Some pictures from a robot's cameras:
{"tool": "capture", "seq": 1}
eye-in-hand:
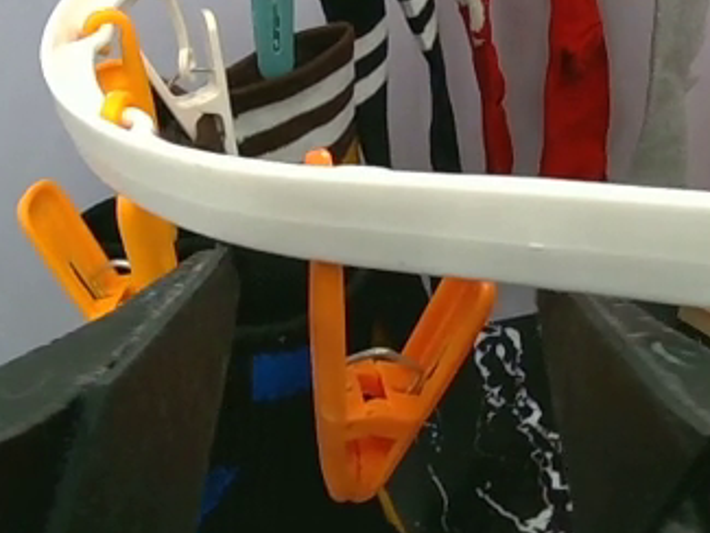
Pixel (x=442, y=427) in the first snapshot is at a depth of 64.7 centimeters.
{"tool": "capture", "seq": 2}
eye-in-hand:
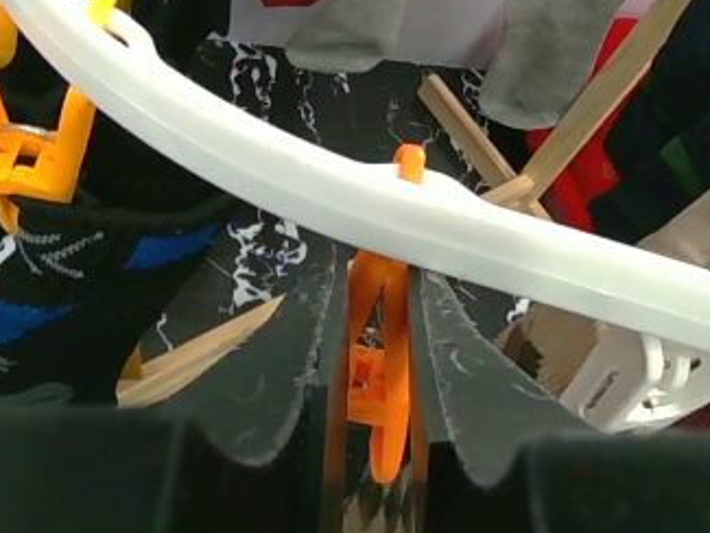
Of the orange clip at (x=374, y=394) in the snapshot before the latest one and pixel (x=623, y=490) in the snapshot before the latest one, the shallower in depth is pixel (x=623, y=490) in the snapshot before the latest one.
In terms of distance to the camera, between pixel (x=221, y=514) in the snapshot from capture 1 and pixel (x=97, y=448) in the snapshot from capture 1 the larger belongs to pixel (x=221, y=514) in the snapshot from capture 1.
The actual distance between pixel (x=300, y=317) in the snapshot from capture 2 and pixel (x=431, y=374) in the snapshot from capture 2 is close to 2.4 centimeters.
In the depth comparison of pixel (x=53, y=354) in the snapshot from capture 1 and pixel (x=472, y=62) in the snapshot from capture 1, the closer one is pixel (x=53, y=354) in the snapshot from capture 1.
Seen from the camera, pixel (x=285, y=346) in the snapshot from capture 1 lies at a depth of 21.2 centimeters.
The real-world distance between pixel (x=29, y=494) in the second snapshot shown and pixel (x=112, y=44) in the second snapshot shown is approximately 12.9 centimeters.
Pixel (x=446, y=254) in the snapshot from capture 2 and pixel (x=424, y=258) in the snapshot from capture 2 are 0.5 centimeters apart.
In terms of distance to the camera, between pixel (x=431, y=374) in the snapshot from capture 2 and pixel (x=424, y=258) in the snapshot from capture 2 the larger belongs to pixel (x=424, y=258) in the snapshot from capture 2.
